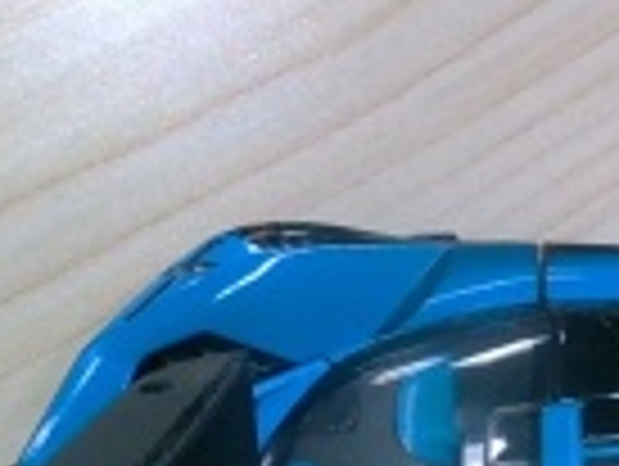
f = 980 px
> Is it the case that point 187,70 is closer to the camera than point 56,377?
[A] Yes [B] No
B
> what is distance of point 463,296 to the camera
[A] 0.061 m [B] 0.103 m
B
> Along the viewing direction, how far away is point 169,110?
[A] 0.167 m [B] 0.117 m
A
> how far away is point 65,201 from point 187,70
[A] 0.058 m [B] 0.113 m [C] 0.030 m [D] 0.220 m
C
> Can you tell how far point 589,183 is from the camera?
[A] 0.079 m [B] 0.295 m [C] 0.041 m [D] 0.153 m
D
